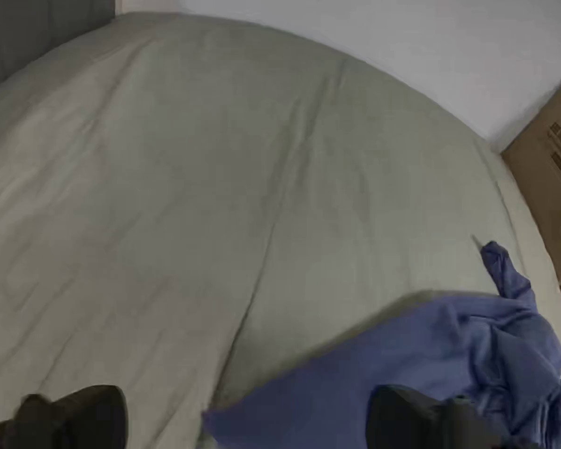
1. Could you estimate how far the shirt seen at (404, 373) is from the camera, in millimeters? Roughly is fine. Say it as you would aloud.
one hundred eighty-five millimetres
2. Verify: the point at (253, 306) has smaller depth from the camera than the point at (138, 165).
yes
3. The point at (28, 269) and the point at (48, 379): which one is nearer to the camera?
the point at (48, 379)
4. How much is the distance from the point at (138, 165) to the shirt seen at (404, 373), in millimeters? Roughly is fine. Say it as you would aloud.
three hundred two millimetres
